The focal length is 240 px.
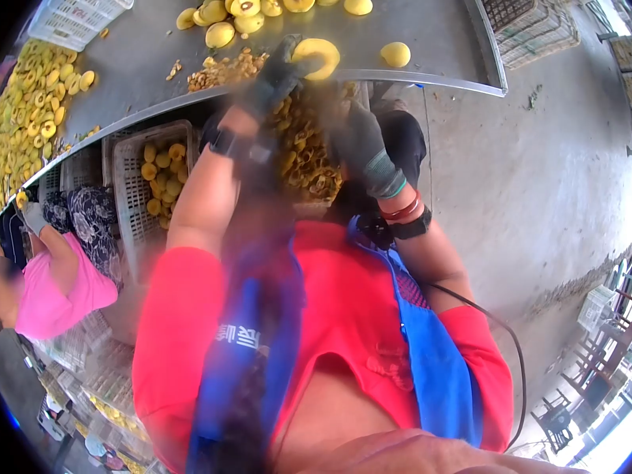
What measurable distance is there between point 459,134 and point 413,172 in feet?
2.089

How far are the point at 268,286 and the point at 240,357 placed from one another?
8.3 cm

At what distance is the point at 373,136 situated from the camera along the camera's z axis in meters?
0.281

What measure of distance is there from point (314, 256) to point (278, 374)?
7.66 inches

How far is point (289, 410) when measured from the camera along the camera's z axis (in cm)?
14.6

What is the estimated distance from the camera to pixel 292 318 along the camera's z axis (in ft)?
0.686

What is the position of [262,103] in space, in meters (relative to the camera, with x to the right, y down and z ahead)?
(-0.075, -0.179, 0.287)

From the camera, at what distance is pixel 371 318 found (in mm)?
250

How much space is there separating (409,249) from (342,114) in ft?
0.721

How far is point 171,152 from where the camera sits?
0.747m

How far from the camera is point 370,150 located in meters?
0.286

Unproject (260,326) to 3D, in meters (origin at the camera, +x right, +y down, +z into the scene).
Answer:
(-0.049, 0.078, 0.199)

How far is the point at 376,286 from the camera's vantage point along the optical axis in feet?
0.963

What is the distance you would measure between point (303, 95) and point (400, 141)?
406mm

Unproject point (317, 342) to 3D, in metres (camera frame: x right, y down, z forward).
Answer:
(0.001, 0.100, 0.214)

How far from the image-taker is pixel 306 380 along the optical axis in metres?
0.164

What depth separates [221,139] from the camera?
295 millimetres
